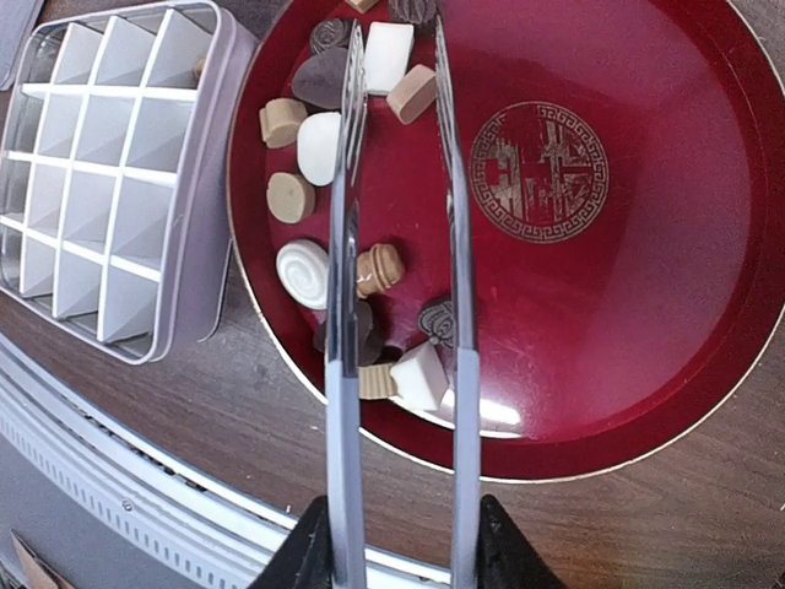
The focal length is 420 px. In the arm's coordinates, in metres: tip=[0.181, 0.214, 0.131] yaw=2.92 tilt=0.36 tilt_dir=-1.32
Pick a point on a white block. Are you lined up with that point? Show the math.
White block: at (389, 55)
Where the gripper would land: (439, 389)
Offset right in the picture: about -0.020 m
Offset up in the picture: about 0.156 m
Picture right, in the arm's axes = (cos(yaw), sin(yaw)) = (cos(2.92), sin(2.92)) = (-0.976, 0.220)
Picture up, in the arm's axes = (-sin(yaw), cos(yaw)) = (-0.220, -0.976)
Move = offset right * picture right + offset up * picture up = -0.020 * (-0.976, 0.220) + 0.156 * (-0.220, -0.976) = (-0.015, -0.157) m
New position = tip + move = (0.181, 0.214) + (-0.015, -0.157) = (0.166, 0.057) m
Distance to move = sqrt((-0.015)^2 + (-0.157)^2) = 0.158 m
Lined up (within 0.02 m)? 0.158 >= 0.02, so no
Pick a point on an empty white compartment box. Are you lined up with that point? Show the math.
Empty white compartment box: at (202, 183)
Where the gripper would land: (439, 389)
Offset right in the picture: about -0.106 m
Offset up in the picture: about 0.099 m
Picture right, in the arm's axes = (cos(yaw), sin(yaw)) = (cos(2.92), sin(2.92)) = (-0.976, 0.220)
Picture up, in the arm's axes = (-sin(yaw), cos(yaw)) = (-0.220, -0.976)
Move = offset right * picture right + offset up * picture up = -0.106 * (-0.976, 0.220) + 0.099 * (-0.220, -0.976) = (0.082, -0.120) m
New position = tip + move = (0.181, 0.214) + (0.082, -0.120) = (0.263, 0.094) m
Distance to move = sqrt(0.082^2 + (-0.120)^2) = 0.145 m
Lined up (within 0.02 m)? 0.145 >= 0.02, so no
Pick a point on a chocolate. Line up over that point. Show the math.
Chocolate: at (302, 271)
Where the gripper would land: (439, 389)
Offset right in the picture: about -0.066 m
Offset up in the picture: about 0.055 m
Picture right, in the arm's axes = (cos(yaw), sin(yaw)) = (cos(2.92), sin(2.92)) = (-0.976, 0.220)
Picture up, in the arm's axes = (-sin(yaw), cos(yaw)) = (-0.220, -0.976)
Move = offset right * picture right + offset up * picture up = -0.066 * (-0.976, 0.220) + 0.055 * (-0.220, -0.976) = (0.052, -0.068) m
New position = tip + move = (0.181, 0.214) + (0.052, -0.068) = (0.233, 0.146) m
Distance to move = sqrt(0.052^2 + (-0.068)^2) = 0.086 m
Lined up before moving (within 0.02 m)? 0.086 >= 0.02, so no
